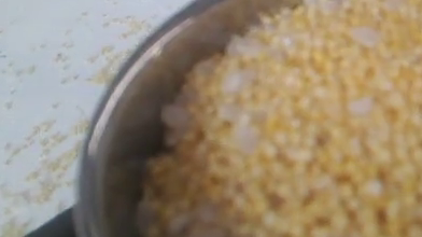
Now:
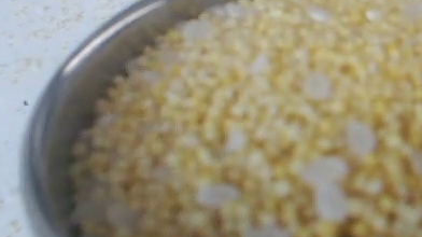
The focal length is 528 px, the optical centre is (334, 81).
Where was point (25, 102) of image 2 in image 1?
out of view
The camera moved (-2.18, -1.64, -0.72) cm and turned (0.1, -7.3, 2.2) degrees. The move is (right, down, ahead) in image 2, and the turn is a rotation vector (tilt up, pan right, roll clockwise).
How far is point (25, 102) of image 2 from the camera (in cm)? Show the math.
In image 1: out of view, so can't triangulate
Depth by eye ≈ 23.5 cm
